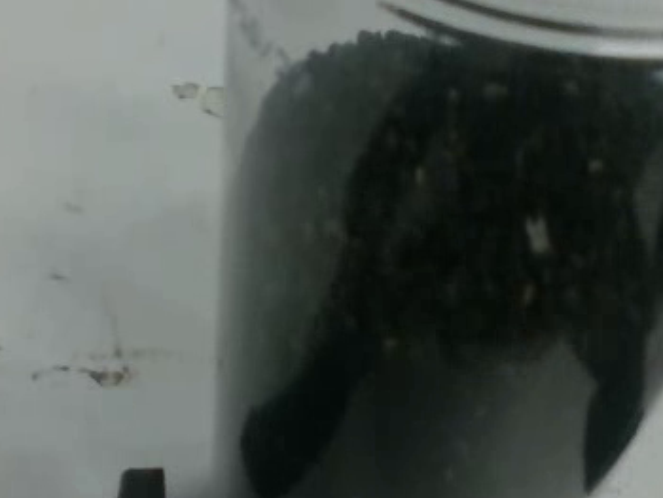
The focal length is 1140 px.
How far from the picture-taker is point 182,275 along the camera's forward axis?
282 millimetres

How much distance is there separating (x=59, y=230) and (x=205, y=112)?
5.8cm

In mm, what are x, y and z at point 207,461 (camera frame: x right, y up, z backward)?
(-27, -47, -248)

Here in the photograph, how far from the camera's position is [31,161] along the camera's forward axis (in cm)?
30.2

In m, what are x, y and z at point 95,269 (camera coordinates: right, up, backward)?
(-0.058, -0.005, -0.280)

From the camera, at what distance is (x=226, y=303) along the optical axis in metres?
0.27

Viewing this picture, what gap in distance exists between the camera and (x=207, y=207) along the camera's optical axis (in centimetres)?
29.7

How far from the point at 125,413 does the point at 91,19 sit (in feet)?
0.46

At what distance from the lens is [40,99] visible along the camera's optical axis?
1.041 ft

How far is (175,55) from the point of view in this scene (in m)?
0.34

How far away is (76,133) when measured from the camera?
0.31 metres

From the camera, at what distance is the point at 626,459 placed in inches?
10.24

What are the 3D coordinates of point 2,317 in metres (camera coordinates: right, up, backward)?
(-0.079, -0.016, -0.268)

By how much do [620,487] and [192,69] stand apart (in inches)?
6.50

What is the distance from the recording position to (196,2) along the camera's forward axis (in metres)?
0.35
